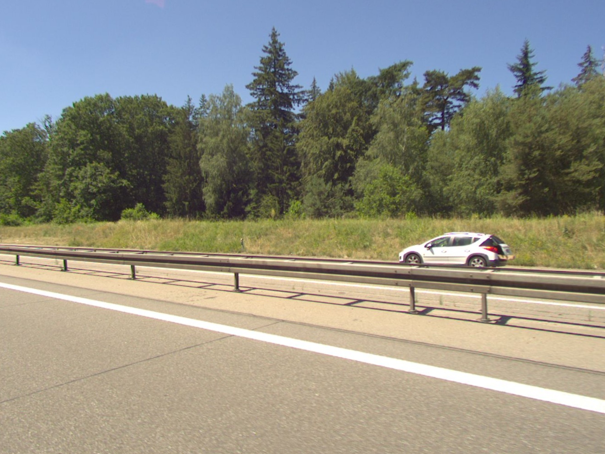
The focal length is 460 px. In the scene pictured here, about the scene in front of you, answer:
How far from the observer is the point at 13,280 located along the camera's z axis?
1186 centimetres

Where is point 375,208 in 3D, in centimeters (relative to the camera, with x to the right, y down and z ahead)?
(644, -163, 4154)

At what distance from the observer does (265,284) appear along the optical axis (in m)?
11.3

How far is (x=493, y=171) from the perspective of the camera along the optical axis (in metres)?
41.1

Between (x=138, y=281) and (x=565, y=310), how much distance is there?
30.4 ft

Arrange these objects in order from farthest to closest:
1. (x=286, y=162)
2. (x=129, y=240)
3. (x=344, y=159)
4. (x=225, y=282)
(x=286, y=162)
(x=344, y=159)
(x=129, y=240)
(x=225, y=282)

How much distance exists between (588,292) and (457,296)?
12.2 feet

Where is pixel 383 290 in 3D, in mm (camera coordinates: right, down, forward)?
(1747, 1364, 10316)

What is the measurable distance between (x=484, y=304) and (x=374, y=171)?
3974 centimetres

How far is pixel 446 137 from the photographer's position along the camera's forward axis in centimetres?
4725

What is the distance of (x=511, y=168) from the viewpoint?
37541 millimetres

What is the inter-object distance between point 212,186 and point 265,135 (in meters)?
12.2

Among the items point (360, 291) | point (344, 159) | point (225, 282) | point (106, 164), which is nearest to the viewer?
point (360, 291)

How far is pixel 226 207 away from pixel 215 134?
10115 mm

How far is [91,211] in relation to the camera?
7149 cm

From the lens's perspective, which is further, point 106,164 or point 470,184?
point 106,164

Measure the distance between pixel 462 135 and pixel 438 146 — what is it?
308 cm

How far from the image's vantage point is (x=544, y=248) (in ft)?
56.6

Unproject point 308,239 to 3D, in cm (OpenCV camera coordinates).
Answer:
(35, 92, 3391)

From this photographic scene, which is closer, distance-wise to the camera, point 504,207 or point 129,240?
point 504,207

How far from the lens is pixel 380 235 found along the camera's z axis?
3107cm

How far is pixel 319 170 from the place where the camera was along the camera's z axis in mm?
55959

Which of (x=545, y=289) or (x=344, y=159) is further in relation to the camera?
(x=344, y=159)
